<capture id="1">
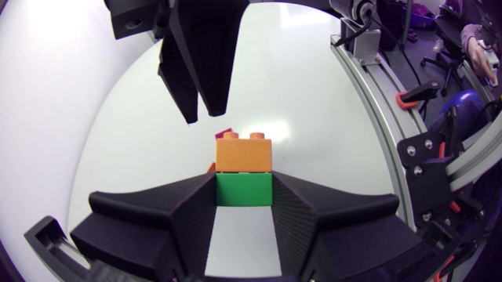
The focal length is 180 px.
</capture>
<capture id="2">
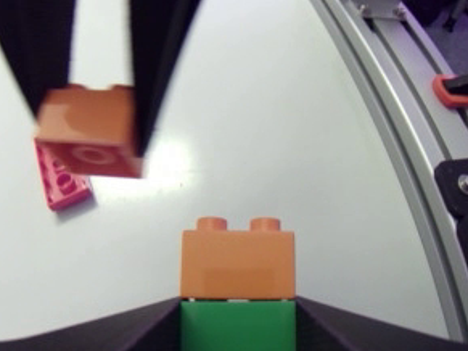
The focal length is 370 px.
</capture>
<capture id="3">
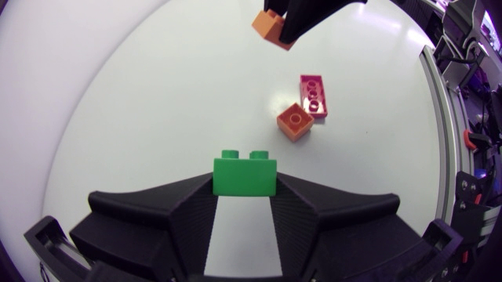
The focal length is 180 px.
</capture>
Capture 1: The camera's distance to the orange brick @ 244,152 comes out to 10.3 cm.
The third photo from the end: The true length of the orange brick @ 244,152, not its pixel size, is 3.2 cm.
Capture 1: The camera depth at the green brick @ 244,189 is 9.8 cm.
